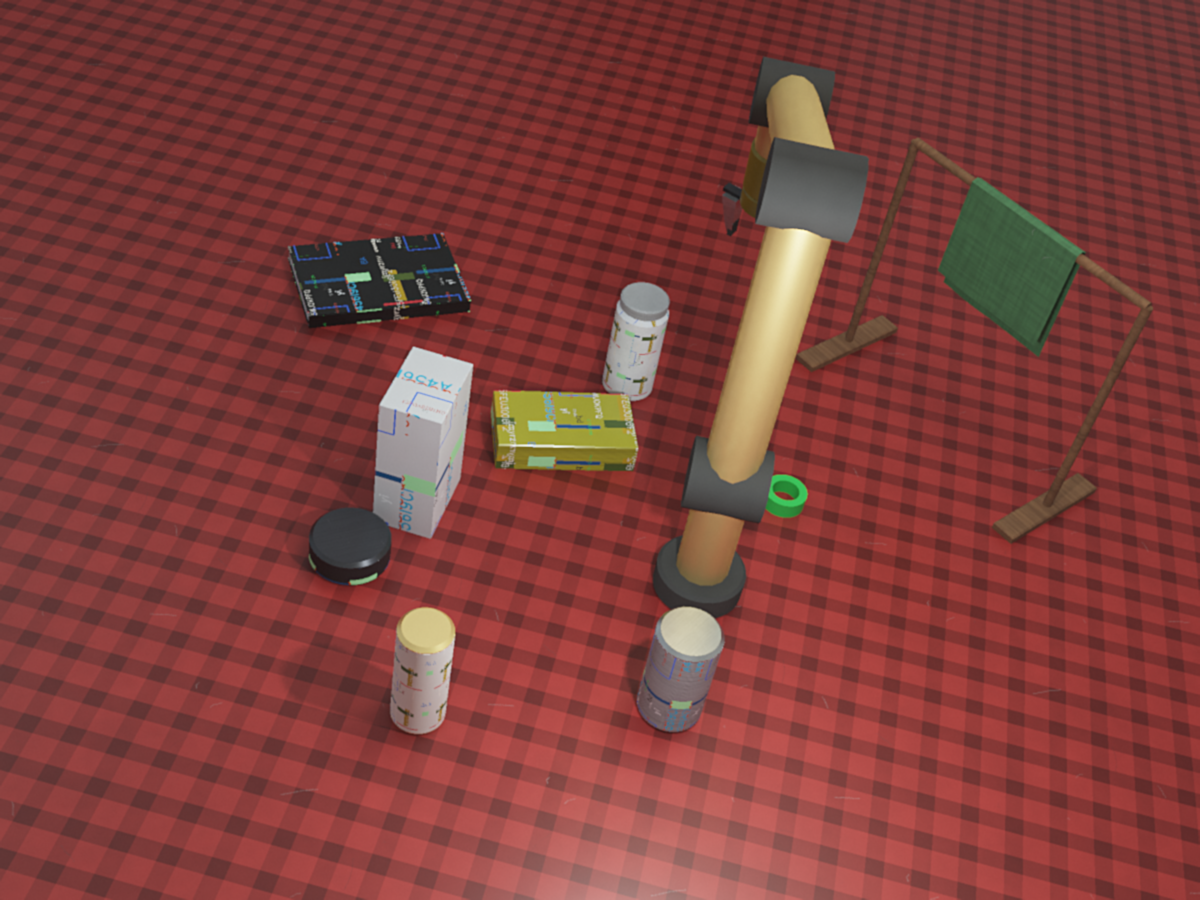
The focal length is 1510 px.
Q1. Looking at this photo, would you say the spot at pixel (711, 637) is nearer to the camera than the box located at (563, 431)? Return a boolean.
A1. true

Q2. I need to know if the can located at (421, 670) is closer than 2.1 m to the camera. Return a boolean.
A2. true

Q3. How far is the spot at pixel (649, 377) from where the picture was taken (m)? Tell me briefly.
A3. About 1.8 m from the camera.

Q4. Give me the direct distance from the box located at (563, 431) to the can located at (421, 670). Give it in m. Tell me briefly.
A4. That's roughly 0.4 m.

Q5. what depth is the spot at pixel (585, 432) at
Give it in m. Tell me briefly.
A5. Estimated at 1.7 m.

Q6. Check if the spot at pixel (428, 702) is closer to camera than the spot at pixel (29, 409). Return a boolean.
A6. true

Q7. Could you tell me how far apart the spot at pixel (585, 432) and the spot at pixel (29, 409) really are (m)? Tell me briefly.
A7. The distance is about 0.6 m.

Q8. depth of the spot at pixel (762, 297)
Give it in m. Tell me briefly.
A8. Close to 1.3 m.

